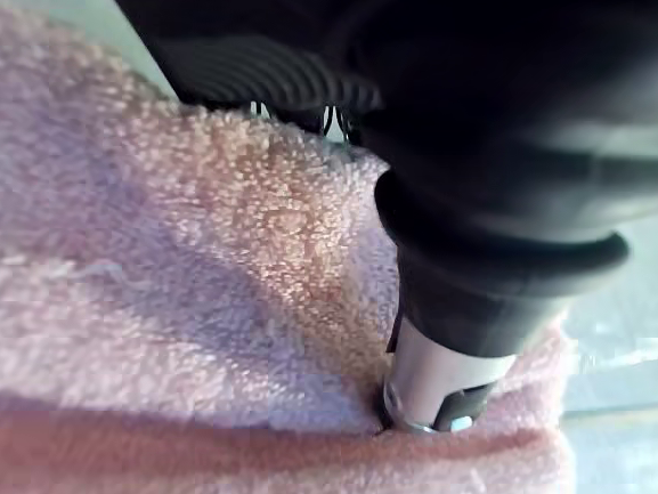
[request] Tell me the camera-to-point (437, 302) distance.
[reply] 69 mm
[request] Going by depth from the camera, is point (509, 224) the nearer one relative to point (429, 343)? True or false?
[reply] true
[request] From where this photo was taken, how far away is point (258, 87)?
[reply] 88 mm
